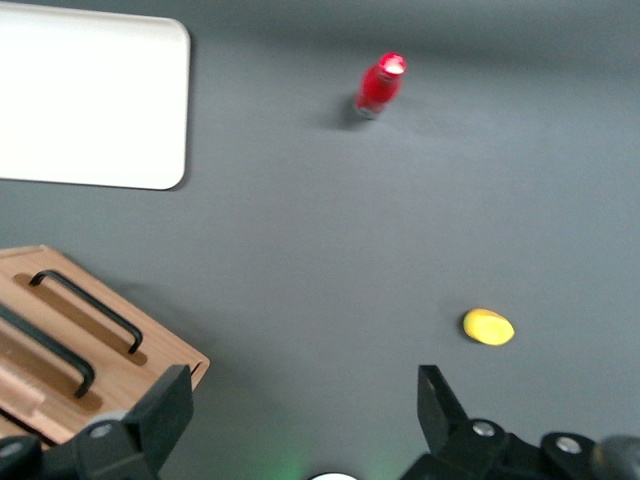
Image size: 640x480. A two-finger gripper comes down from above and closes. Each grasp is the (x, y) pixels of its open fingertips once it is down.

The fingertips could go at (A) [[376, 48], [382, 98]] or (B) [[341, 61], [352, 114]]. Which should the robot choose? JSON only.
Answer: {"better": "A", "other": "misses"}

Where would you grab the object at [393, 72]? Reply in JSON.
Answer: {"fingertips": [[358, 80], [417, 76]]}

